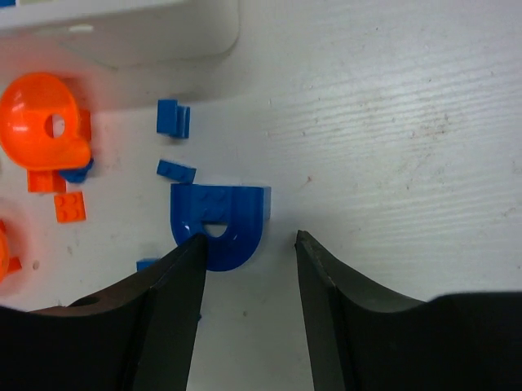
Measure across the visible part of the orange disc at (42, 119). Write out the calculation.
Actual size ≈ 4.7 cm
Endpoints: (38, 73), (47, 170)
Apparent size = √((47 − 38)² + (170 − 73)²) = 97 px
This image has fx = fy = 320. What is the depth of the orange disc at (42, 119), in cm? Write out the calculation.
Distance = focal length × actual size ÷ apparent size = 320 × 4.7 ÷ 97 = 15.5 cm
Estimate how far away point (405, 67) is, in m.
0.142
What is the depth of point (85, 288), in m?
0.177
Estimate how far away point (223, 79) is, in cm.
15.7
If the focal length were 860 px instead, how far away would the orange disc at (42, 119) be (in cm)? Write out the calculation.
Distance = focal length × actual size ÷ apparent size = 860 × 4.7 ÷ 97 = 41.7 cm
